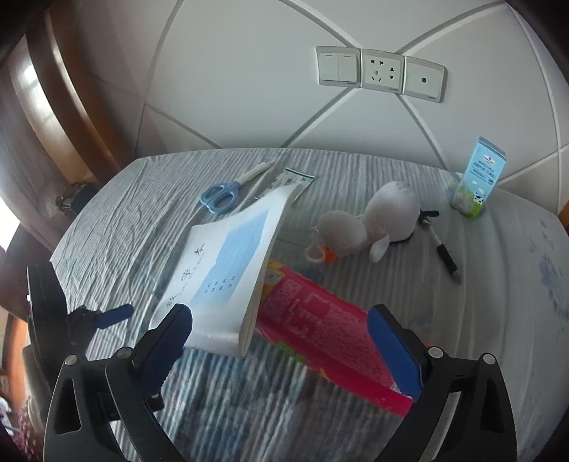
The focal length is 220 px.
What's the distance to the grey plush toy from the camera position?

22.1 centimetres

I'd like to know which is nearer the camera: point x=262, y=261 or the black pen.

Point x=262, y=261

